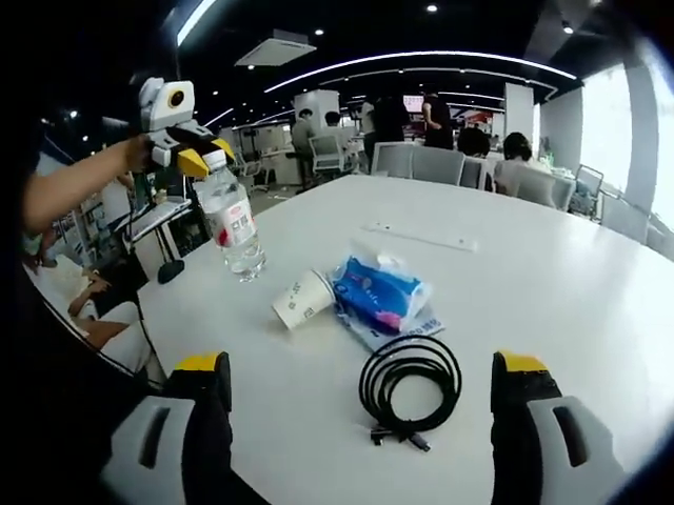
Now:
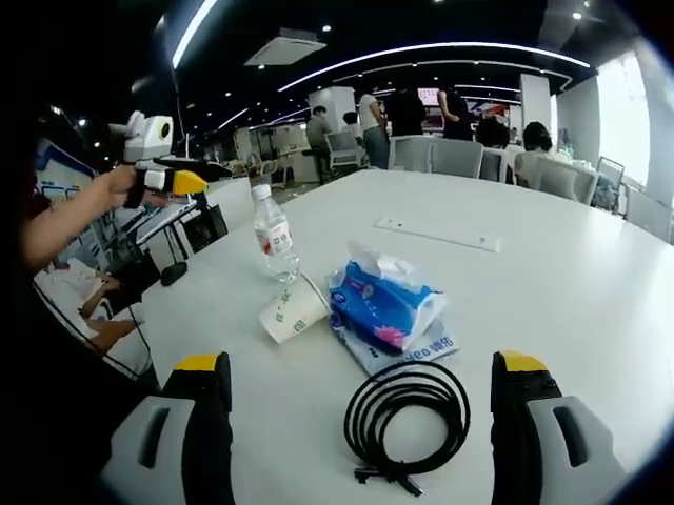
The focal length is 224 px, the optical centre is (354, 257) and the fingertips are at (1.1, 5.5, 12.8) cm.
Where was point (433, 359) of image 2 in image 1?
[426, 335]
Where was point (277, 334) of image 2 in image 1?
[289, 320]
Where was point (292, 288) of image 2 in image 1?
[301, 280]
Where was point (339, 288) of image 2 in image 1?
[340, 281]
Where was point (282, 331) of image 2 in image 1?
[294, 318]
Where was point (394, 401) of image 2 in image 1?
[397, 370]
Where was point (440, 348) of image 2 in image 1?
[430, 328]
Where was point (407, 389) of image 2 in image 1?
[407, 361]
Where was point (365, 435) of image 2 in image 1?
[376, 398]
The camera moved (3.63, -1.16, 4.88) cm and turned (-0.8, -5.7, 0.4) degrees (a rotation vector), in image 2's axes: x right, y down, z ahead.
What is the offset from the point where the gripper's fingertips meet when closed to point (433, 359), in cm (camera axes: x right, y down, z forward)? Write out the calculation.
In image 1: (426, 335)
Lens distortion: too large to triangulate
Depth by eye ≈ 21.9 cm
Right of the camera ≈ 8.7 cm
Down from the camera ≈ 11.3 cm
Offset = (right, down, depth) - fingertips = (8.7, 11.3, 21.9) - (1.1, 5.5, 12.8) = (7.6, 5.8, 9.1) cm
If I closed now, would that point be between the fingertips? no
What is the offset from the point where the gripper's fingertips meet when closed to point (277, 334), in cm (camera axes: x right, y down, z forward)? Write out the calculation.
In image 1: (289, 320)
Lens distortion: too large to triangulate
Depth by eye ≈ 25.7 cm
Right of the camera ≈ -9.7 cm
Down from the camera ≈ 9.6 cm
Offset = (right, down, depth) - fingertips = (-9.7, 9.6, 25.7) - (1.1, 5.5, 12.8) = (-10.8, 4.1, 12.9) cm
If I closed now, would that point be between the fingertips? no
